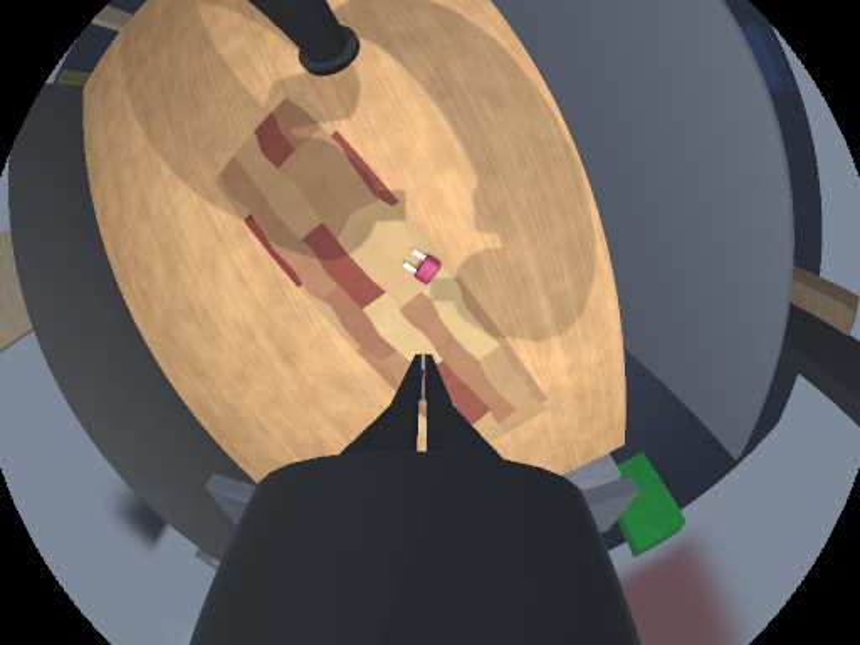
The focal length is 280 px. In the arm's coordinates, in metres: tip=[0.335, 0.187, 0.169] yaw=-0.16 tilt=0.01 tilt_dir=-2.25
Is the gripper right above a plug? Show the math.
Plug: at (425, 267)
Where the gripper would land: (428, 266)
Offset right in the image ≈ -0.003 m
Offset up in the image ≈ -0.001 m
Image right, in the arm's axes = (cos(yaw), sin(yaw)) = (cos(-0.16), sin(-0.16)) = (0.987, -0.159)
Image up, in the arm's axes = (-sin(yaw), cos(yaw)) = (0.159, 0.987)
Move = offset right * image right + offset up * image up = -0.003 * (0.987, -0.159) + (-0.001) * (0.159, 0.987) = (-0.003, -0.001) m
New position = tip + move = (0.335, 0.187) + (-0.003, -0.001) = (0.332, 0.186) m
Distance to move = sqrt((-0.003)^2 + (-0.001)^2) = 0.003 m
Lined up (within 0.02 m)? 0.003 < 0.02, so yes
